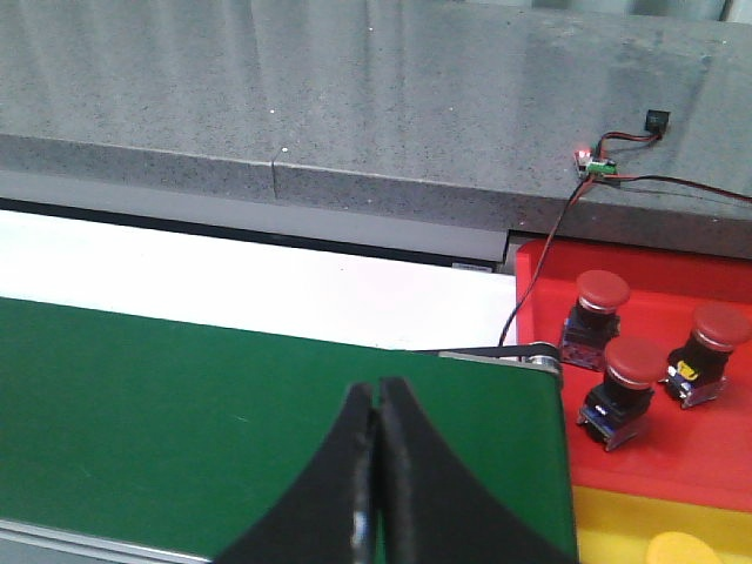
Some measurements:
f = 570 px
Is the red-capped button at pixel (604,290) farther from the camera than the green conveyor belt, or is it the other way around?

The red-capped button.

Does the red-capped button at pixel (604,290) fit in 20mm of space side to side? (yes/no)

No.

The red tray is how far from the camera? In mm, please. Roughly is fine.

398mm.

